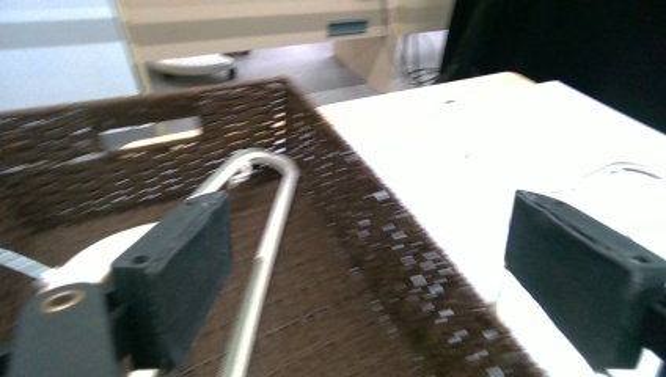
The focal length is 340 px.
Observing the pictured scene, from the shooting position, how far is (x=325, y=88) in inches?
74.06

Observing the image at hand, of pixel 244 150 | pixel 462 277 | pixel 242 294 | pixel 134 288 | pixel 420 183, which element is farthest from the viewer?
pixel 420 183

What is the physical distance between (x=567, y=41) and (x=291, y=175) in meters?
1.213

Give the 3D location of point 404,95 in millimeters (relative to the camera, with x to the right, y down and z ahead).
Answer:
(132, -174, 635)

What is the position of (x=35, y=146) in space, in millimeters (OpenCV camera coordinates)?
(-242, -34, 275)

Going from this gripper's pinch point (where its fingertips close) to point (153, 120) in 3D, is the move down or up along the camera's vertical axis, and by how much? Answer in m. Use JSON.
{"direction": "up", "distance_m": 0.069}

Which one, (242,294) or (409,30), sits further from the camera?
(409,30)

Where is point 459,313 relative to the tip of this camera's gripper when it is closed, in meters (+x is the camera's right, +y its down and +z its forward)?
(0.059, 0.060, 0.071)

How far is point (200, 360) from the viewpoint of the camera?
245mm

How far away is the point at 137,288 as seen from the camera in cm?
6.1

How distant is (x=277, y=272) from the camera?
0.303 m

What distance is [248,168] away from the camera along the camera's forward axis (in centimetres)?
37.3

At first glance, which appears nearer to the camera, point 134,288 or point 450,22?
point 134,288

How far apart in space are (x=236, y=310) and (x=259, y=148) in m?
0.176

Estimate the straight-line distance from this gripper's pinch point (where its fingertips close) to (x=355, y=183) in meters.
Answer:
0.147

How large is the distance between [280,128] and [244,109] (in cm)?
4.7

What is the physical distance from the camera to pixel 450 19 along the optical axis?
4.817 feet

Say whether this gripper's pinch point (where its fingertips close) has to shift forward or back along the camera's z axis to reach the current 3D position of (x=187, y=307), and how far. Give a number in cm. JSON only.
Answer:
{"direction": "back", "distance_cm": 4.2}

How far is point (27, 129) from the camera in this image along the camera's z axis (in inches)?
10.45

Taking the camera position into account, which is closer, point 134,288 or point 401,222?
point 134,288

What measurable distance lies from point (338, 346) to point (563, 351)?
18.5 centimetres

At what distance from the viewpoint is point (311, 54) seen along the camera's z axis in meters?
2.223

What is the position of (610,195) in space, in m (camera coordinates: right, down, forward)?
(0.357, 0.009, 0.436)

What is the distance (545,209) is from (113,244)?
24.9 cm

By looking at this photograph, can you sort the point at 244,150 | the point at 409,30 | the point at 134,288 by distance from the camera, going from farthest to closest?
the point at 409,30 → the point at 244,150 → the point at 134,288

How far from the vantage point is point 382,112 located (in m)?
0.579

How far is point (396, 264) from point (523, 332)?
5.71 inches
